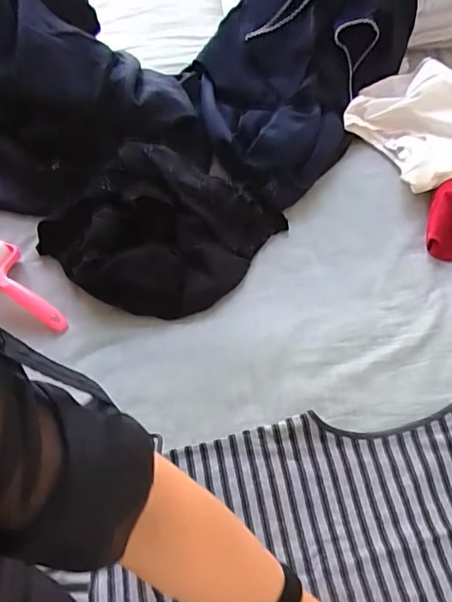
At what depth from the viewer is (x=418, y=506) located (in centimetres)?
49.6

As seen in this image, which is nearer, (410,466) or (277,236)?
(410,466)

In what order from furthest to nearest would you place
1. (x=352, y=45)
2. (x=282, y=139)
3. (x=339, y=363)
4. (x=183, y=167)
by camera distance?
(x=352, y=45) > (x=282, y=139) > (x=183, y=167) > (x=339, y=363)

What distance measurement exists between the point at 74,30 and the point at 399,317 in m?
0.63

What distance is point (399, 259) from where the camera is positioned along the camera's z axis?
708 mm

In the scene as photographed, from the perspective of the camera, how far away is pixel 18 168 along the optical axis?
2.719 ft

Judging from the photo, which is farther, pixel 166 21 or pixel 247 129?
pixel 166 21

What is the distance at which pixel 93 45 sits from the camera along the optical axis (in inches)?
30.74

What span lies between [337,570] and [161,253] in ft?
1.41

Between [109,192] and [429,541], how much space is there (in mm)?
603

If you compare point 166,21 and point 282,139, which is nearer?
point 282,139

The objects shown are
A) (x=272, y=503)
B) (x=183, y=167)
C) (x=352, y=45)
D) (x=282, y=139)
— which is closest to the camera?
(x=272, y=503)

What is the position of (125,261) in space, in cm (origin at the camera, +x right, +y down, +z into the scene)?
(-12.8, -4.5, 64.2)

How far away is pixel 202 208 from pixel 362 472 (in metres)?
0.41

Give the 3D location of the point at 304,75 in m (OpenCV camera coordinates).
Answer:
(0.122, -0.340, 0.826)

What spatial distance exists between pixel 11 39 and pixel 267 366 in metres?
0.61

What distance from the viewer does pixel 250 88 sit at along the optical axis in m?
0.85

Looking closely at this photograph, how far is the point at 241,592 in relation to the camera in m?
0.31

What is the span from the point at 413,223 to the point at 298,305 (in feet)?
0.77

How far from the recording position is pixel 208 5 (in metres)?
1.12

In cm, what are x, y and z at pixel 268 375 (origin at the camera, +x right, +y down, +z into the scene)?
(5.3, 9.6, 59.7)

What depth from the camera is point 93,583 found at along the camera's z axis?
1.506 feet

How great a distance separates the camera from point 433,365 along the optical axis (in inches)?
23.65
